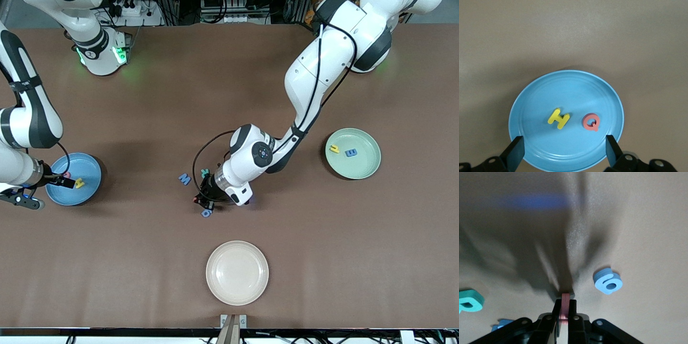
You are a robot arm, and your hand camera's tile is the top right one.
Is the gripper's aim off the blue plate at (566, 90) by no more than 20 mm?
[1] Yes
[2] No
2
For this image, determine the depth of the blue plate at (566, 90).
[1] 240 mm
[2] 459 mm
1
